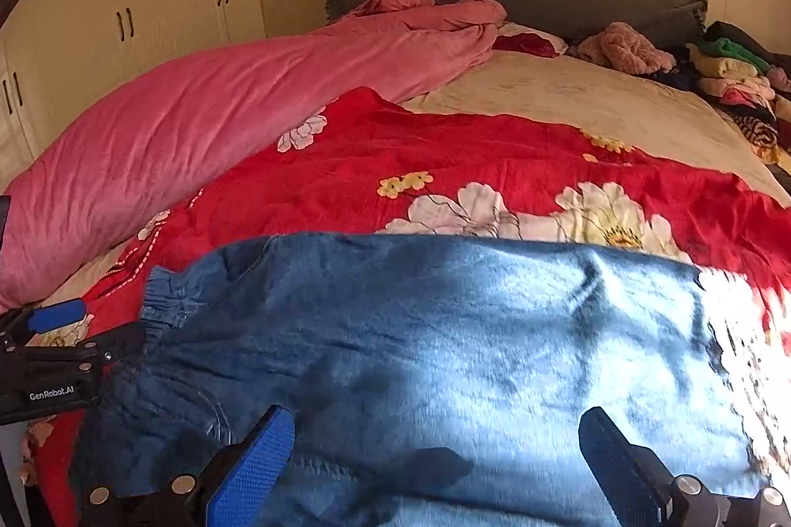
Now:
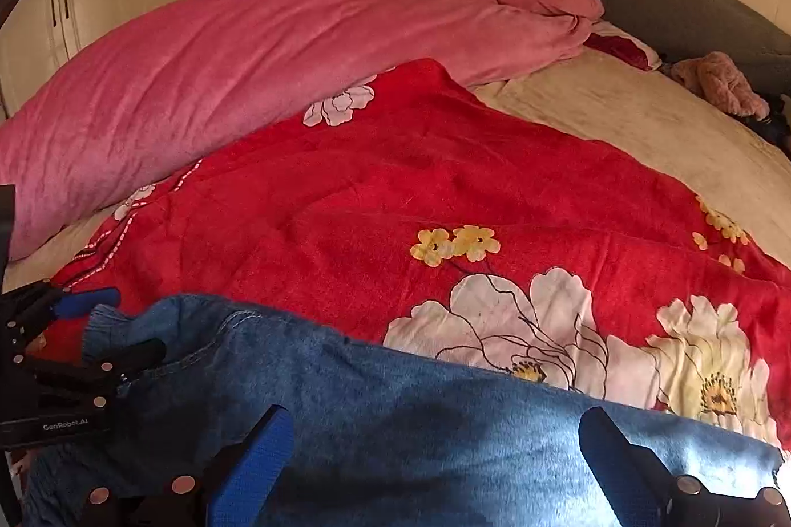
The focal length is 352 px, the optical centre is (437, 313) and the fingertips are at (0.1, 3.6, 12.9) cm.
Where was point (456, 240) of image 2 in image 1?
[404, 180]
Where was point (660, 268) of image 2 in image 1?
[549, 172]
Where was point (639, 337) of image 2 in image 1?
[542, 212]
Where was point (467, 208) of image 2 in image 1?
[408, 168]
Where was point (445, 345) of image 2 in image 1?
[411, 233]
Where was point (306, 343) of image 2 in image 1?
[325, 237]
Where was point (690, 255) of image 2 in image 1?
[573, 162]
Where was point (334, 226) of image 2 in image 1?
[326, 190]
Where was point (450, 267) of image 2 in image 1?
[404, 195]
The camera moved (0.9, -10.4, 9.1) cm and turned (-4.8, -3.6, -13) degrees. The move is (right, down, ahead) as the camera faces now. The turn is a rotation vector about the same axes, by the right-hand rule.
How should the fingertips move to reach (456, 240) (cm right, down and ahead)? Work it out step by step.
Same point in image 1: (404, 180)
Lens distortion: too large to triangulate
Depth by eye ≈ 19.8 cm
Right of the camera = (x - centre x) × depth / focal length = (456 - 437) × 19.8 / 352 = 1.1 cm
Down from the camera = (y - centre y) × depth / focal length = (240 - 313) × 19.8 / 352 = -4.1 cm
From the fingertips = (right, down, depth) - fingertips = (1.1, -4.1, 19.8) - (0.1, 3.6, 12.9) = (1.0, -7.7, 6.9) cm
If I closed now, would that point be between the fingertips? no
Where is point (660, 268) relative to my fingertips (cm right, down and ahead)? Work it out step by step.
Same point in image 1: (549, 172)
Lens distortion: too large to triangulate
Depth by eye ≈ 20.9 cm
Right of the camera ≈ 15.7 cm
Down from the camera ≈ -3.1 cm
From the fingertips = (right, down, depth) - fingertips = (15.7, -3.1, 20.9) - (0.1, 3.6, 12.9) = (15.6, -6.7, 8.0) cm
If I closed now, would that point be between the fingertips? no
